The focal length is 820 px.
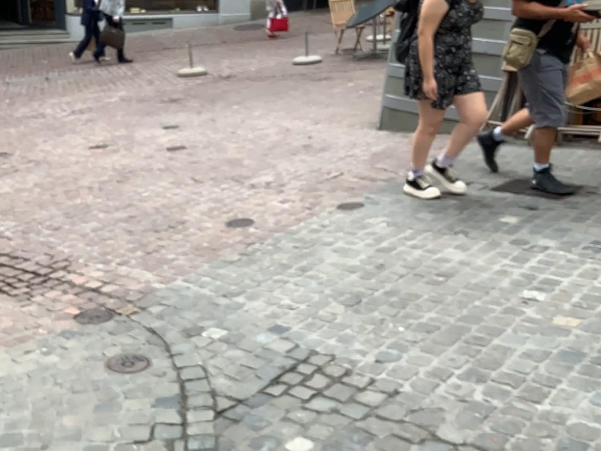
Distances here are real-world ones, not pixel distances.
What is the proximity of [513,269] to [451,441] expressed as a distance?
1489 millimetres

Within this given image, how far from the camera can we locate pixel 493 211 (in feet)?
15.7

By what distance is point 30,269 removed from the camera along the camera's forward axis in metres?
4.45

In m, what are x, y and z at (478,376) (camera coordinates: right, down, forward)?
(0.62, 0.52, 2.95)

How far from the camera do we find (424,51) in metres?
4.76

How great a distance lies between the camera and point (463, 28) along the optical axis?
184 inches

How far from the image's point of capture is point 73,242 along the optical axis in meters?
4.80

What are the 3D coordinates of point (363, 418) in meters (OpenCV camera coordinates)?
(0.20, 0.63, 2.73)

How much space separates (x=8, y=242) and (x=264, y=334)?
2152 mm

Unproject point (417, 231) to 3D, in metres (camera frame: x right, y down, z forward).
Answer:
(0.63, 0.03, 4.54)

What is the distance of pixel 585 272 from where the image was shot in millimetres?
3795

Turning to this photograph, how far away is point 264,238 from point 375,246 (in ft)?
2.22

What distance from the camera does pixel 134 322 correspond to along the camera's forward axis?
367 centimetres

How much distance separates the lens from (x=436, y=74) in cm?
481

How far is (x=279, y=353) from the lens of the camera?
3.24 meters

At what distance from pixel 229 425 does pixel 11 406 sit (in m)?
0.79
